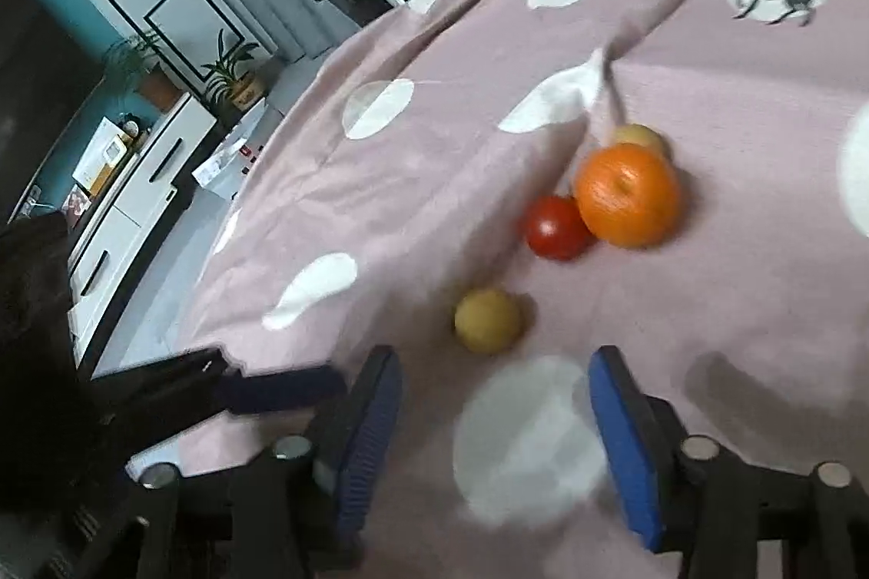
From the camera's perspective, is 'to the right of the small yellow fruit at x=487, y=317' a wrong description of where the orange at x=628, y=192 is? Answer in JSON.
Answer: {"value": "no"}
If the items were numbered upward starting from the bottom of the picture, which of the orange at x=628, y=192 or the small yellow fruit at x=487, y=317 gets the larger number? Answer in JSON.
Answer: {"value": "the orange"}
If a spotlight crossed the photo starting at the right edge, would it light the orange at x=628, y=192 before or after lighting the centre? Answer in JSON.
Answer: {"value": "before"}
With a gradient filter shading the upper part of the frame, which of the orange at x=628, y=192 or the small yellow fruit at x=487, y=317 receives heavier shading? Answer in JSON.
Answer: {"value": "the orange"}
